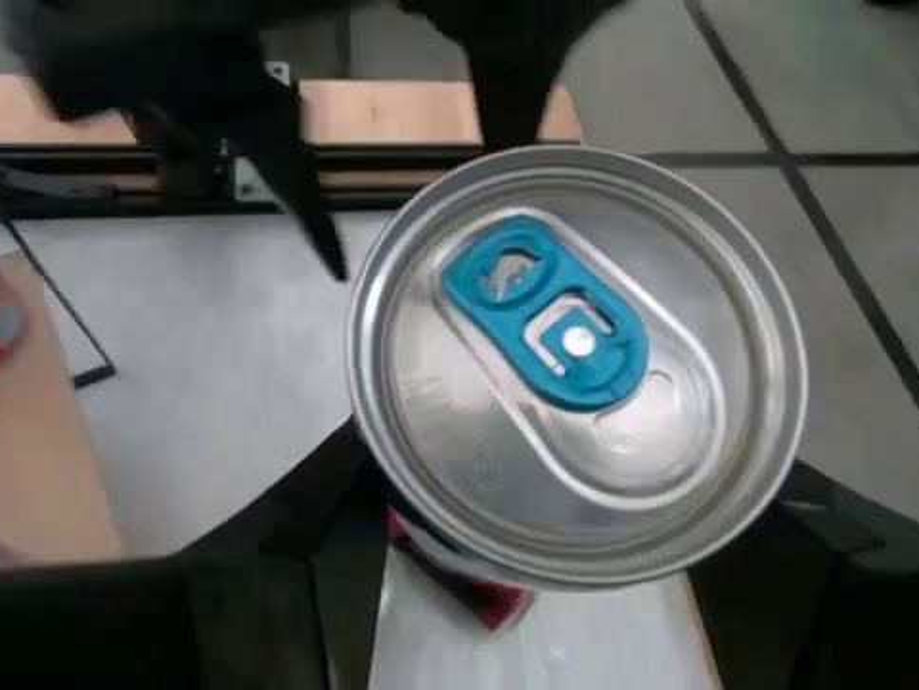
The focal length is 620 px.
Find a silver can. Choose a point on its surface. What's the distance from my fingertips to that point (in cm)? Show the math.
Where the fingertips would meet: at (532, 450), depth ≈ 10.9 cm
Silver can: at (577, 347), depth ≈ 6.9 cm
Ahead = object depth − fingertip depth = 6.9 − 10.9 = -4.0 cm
Right of the fingertips ≈ 0.1 cm
Down from the fingertips ≈ -1.8 cm
Straight-line distance = √(ahead² + right² + down²) = √((-4.0)² + 0.1² + (-1.8)²) = 4.4 cm
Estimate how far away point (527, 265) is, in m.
0.073
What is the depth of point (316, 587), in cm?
6.1
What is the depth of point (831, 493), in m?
0.077
